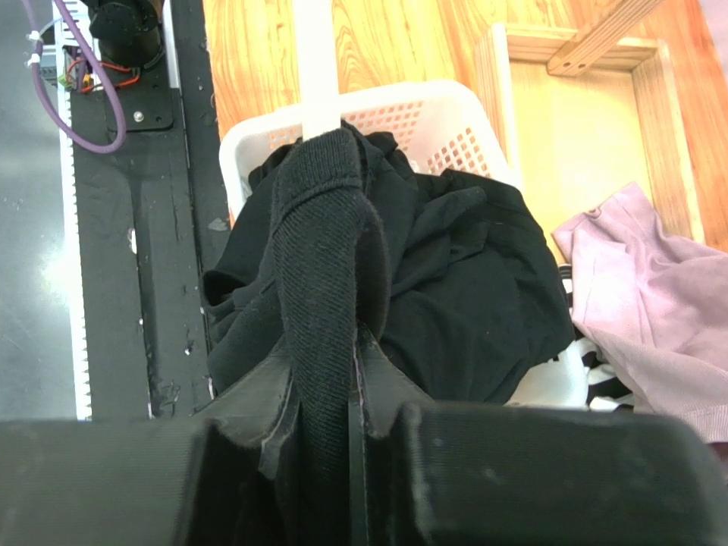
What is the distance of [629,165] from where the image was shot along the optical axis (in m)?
0.646

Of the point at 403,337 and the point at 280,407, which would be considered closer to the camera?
the point at 280,407

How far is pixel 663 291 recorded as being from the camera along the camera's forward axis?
1.862 feet

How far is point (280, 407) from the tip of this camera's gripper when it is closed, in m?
0.068

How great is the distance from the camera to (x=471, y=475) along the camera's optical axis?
1.28 inches

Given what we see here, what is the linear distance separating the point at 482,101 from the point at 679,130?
23.9cm

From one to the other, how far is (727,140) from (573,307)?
0.378 meters

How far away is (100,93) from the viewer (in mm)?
511

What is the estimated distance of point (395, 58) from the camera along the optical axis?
60.9cm

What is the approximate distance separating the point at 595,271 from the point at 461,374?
0.268 m

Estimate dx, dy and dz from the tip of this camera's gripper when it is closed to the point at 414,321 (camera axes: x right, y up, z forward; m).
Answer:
(0.052, -0.022, 0.246)

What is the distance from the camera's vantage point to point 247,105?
1.817ft

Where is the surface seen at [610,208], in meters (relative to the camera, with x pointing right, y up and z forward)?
(0.299, 0.079, 0.618)

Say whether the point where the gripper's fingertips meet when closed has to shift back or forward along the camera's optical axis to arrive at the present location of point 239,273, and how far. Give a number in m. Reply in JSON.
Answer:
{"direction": "forward", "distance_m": 0.239}

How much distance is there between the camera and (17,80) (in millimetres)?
497

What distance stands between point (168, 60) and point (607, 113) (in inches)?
21.76

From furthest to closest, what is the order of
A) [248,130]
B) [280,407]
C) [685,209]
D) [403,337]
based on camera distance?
[685,209] → [248,130] → [403,337] → [280,407]

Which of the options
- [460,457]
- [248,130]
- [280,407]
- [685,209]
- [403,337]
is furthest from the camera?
[685,209]

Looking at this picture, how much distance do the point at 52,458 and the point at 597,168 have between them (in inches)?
27.34

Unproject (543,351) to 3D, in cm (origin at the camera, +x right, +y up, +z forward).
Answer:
(15.5, -6.8, 43.8)

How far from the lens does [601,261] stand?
1.891 ft

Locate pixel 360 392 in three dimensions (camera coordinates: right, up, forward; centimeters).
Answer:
(-0.1, -2.2, 8.9)

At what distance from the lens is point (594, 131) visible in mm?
645

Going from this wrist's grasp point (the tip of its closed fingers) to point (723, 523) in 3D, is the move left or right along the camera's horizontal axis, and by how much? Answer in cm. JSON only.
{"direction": "right", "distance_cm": 3.4}

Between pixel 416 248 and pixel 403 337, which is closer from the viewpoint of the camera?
pixel 403 337

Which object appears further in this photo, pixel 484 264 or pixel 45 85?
pixel 45 85
